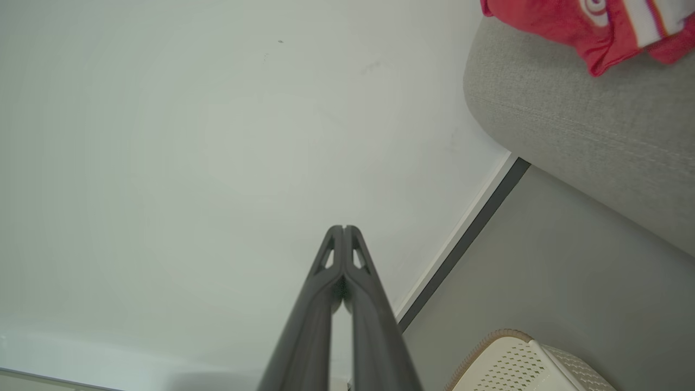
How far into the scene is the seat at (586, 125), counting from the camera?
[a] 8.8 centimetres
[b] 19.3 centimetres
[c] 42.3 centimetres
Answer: [b] 19.3 centimetres
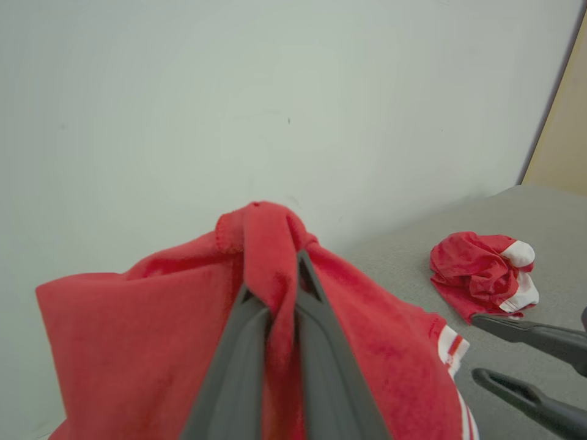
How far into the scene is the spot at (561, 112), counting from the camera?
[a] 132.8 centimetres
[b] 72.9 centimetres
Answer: [a] 132.8 centimetres
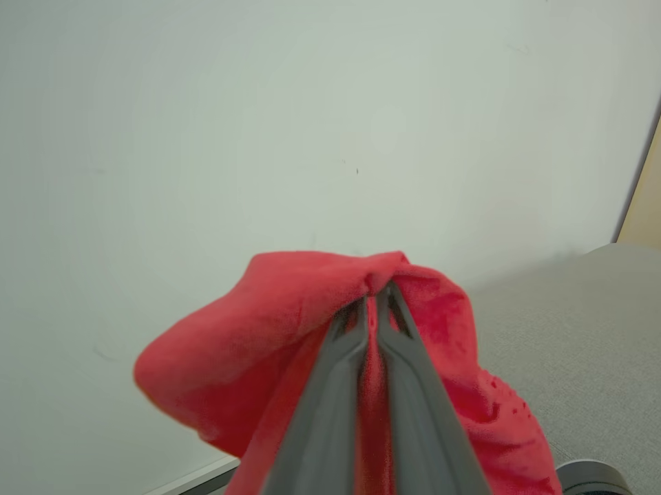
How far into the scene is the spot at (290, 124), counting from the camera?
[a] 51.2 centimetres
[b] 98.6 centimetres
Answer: [a] 51.2 centimetres
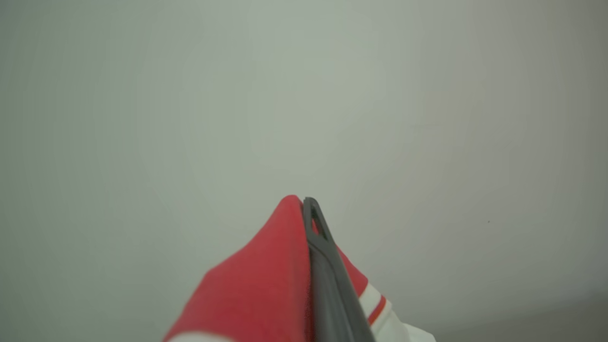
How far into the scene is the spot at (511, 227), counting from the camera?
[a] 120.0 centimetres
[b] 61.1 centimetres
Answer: [b] 61.1 centimetres
